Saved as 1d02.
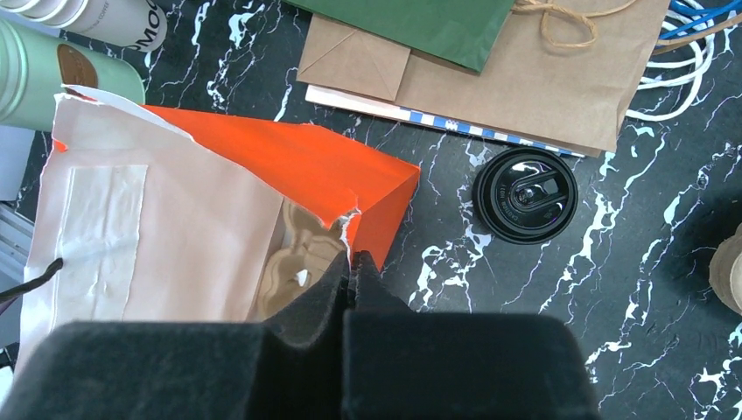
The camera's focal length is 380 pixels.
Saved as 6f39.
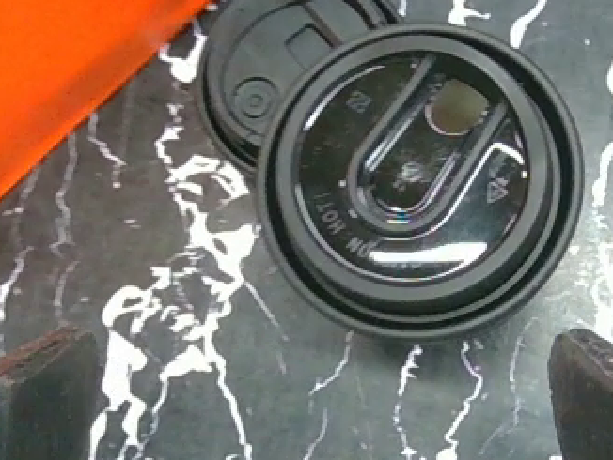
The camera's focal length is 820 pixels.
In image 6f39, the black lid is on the right.
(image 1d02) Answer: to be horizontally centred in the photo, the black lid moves left.
